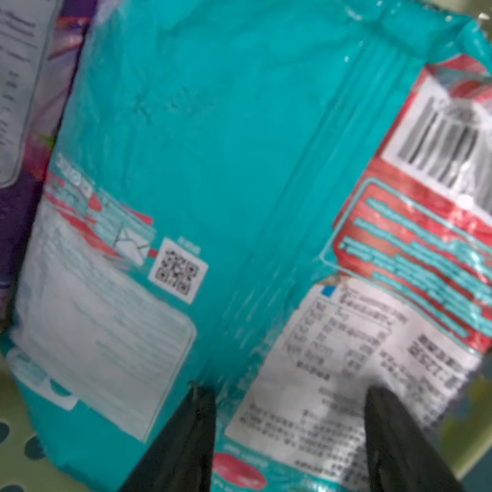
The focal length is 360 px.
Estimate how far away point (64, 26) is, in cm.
7.9
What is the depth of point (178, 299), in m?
0.086
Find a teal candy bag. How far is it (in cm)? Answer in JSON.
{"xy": [320, 206], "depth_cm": 7.4}
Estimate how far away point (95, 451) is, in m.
0.113
